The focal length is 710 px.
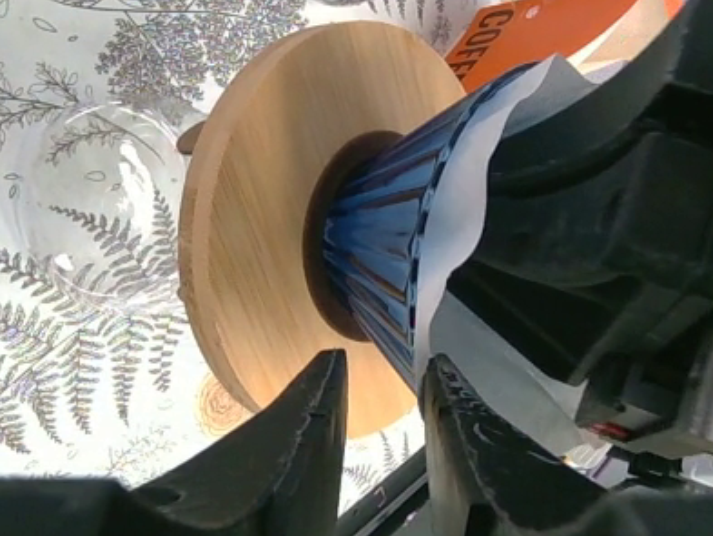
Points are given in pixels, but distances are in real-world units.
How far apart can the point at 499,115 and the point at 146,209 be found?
0.21 meters

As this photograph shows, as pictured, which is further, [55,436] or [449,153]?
[55,436]

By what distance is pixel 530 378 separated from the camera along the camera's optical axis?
0.18 metres

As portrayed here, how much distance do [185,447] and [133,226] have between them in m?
0.11

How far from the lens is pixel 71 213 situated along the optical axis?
0.29 meters

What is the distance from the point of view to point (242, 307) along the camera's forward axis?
171 mm

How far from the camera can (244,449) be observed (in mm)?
91

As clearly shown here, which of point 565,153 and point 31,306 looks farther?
point 31,306

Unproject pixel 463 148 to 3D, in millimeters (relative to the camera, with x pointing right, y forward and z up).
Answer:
(21, 138, 23)

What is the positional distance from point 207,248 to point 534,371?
87 millimetres

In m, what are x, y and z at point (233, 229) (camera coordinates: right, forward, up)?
(-0.029, 0.167, 0.009)

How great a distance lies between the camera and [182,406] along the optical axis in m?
0.34

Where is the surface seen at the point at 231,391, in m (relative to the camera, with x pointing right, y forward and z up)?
(-0.032, 0.182, -0.031)

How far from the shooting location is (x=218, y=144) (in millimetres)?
164

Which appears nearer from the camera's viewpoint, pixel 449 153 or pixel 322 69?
pixel 449 153

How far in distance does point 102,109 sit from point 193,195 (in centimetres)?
15.5

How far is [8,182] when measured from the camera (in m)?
0.27

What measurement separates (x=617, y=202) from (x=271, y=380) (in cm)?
10.3

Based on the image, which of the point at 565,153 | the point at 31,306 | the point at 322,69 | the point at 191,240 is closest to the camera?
the point at 565,153

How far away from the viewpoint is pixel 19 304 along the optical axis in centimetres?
27.7

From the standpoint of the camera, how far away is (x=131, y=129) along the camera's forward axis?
0.30 m

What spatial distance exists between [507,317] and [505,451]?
0.282 ft

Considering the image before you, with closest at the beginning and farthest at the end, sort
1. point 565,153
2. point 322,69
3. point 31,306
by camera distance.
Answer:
point 565,153 < point 322,69 < point 31,306
